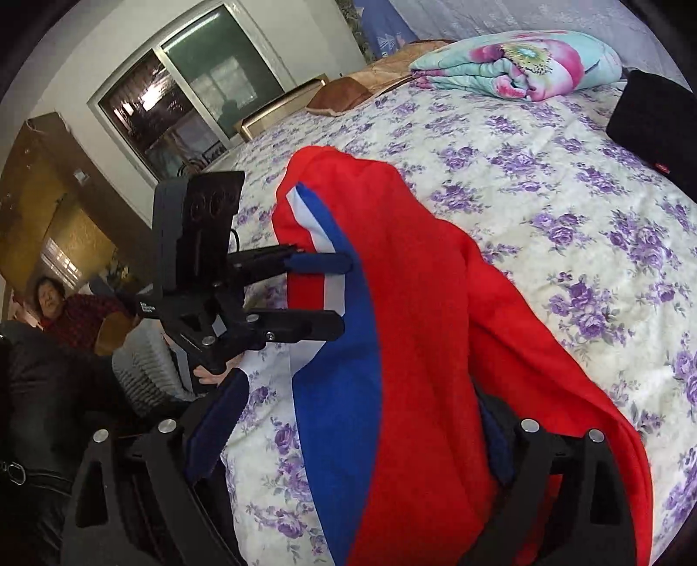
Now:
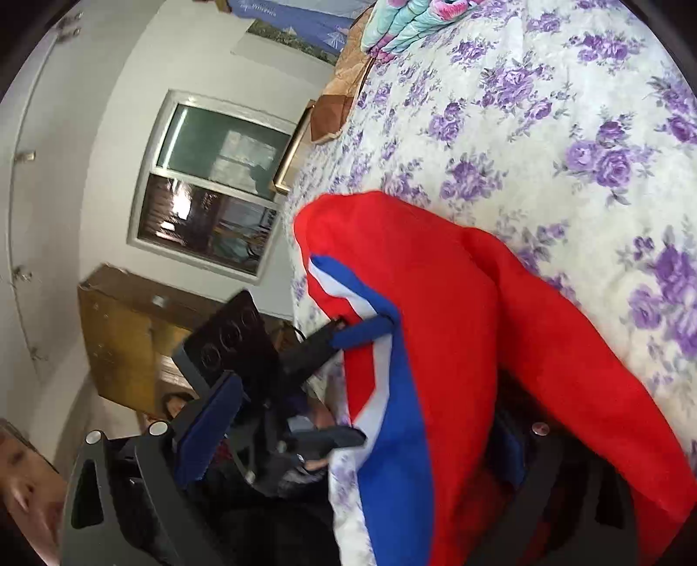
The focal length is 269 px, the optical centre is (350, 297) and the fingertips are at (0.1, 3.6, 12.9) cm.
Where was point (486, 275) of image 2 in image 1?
[461, 254]
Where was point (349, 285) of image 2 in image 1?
[321, 222]
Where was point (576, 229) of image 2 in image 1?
[525, 253]
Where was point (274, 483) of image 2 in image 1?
[226, 359]
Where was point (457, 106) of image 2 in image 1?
[471, 151]
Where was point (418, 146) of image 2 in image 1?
[427, 159]
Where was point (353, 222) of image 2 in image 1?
[360, 177]
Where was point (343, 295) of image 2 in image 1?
[310, 228]
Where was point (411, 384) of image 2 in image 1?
[369, 313]
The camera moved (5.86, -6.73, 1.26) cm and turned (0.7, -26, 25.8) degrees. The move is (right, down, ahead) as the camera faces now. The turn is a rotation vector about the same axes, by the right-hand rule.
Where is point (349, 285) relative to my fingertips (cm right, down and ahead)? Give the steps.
In image 1: (321, 222)
Lens distortion: small
Corrected for the turn = (321, 222) rotated by (-0.7, 26, -25.8) degrees = (411, 216)
Parallax in y = 216 - 285 = -69 px
Pixels from centre = 216 - 297 = -81 px
Depth = (focal length × move down - pixels from centre × move ahead) / parallax = (269 × (-6.73) - (-81) × 1.26) / (-69) = (-1810.37 - (-102.06)) / (-69) = -1708.31 / (-69) = 24.8 cm
Right of the camera = (x - centre x) × depth / focal length = (349 - 350) × 24.8 / 269 = -0.1 cm
Down from the camera = (y - centre y) × depth / focal length = (285 - 297) × 24.8 / 269 = -1.1 cm
From the fingertips = (right, down, depth) - fingertips = (-0.1, -1.1, 24.8) - (0.1, 3.6, 12.9) = (-0.2, -4.7, 11.9) cm
Would closing now pinch that exact spot? no
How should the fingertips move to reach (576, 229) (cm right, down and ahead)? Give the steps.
In image 1: (525, 253)
Lens distortion: too large to triangulate
Depth ≈ 8.7 cm
Right of the camera ≈ 10.3 cm
Down from the camera ≈ -3.1 cm
From the fingertips = (right, down, depth) - fingertips = (10.3, -3.1, 8.7) - (0.1, 3.6, 12.9) = (10.2, -6.7, -4.2) cm
Would closing now pinch that exact spot? no
